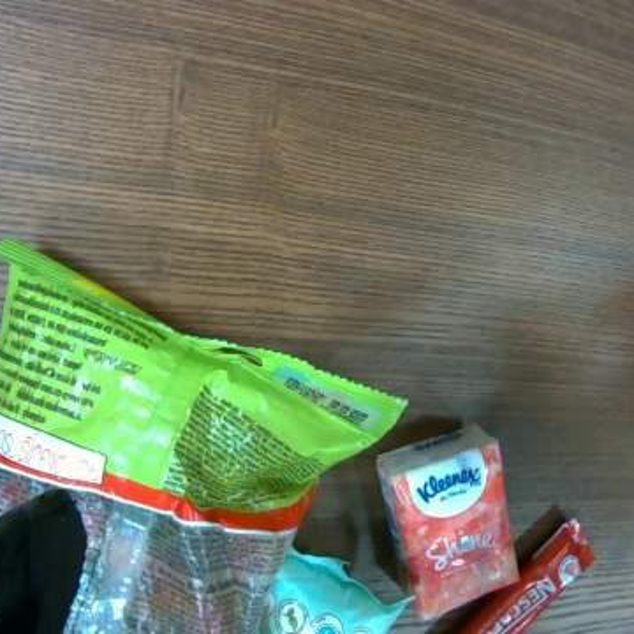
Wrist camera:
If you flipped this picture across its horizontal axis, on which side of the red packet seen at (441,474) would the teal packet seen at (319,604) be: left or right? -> left
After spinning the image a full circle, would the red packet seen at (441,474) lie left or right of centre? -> right
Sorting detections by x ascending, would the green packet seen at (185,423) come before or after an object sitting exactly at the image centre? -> before
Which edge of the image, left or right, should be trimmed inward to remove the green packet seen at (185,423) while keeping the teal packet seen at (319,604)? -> left
